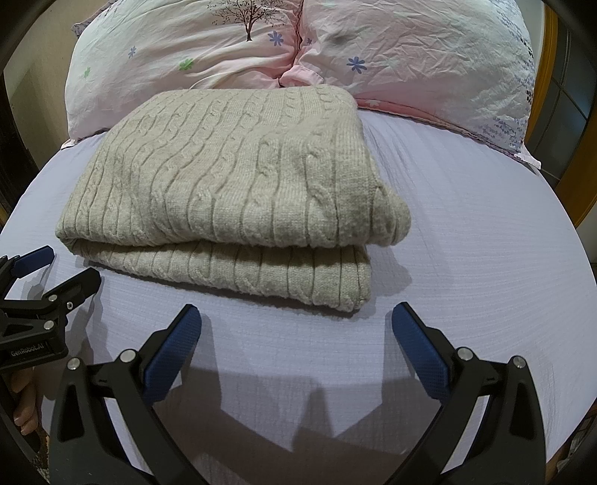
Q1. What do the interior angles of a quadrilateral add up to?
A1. 360 degrees

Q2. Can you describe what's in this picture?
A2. A folded beige knitted item lies on a pale lavender bed sheet in front of patterned pillows, with black gripper fingers with blue pads in the foreground.

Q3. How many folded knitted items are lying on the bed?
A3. One

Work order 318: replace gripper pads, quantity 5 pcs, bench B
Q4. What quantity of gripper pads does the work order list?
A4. 5 pcs

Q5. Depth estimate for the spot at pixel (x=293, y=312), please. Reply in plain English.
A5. Around 11.2cm.

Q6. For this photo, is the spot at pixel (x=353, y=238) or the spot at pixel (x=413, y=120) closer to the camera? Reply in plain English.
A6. The spot at pixel (x=353, y=238) is closer.

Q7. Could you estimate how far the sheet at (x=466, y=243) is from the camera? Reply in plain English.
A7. Close to 13.9cm.

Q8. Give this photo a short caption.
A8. Folded cable-knit garment on a bed

